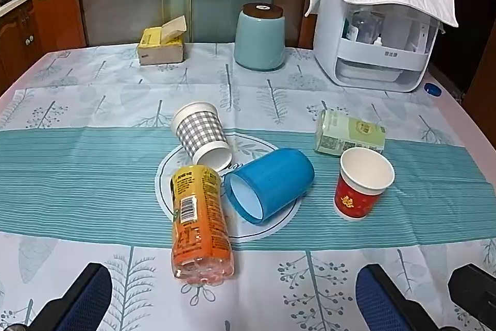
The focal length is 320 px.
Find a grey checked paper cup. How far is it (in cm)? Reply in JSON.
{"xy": [202, 135], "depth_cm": 41.2}
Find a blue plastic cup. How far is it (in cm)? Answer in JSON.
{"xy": [271, 184], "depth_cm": 36.1}
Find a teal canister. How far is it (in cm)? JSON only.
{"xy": [259, 37], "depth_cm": 60.9}
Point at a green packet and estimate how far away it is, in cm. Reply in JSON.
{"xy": [351, 133], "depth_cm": 43.7}
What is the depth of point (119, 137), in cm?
49.0
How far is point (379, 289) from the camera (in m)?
0.091
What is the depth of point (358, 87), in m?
0.646
